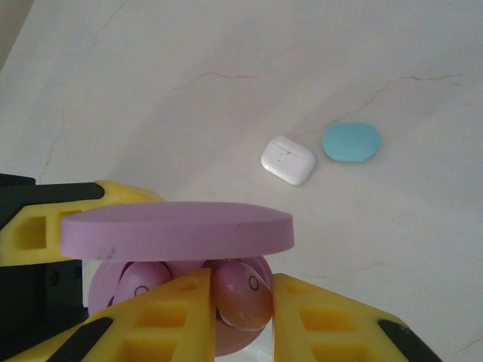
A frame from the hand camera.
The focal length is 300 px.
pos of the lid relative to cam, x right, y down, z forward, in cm (-1.3, 1.0, 6.1)
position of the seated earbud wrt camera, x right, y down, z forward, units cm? (-2.9, 2.9, 8.4)
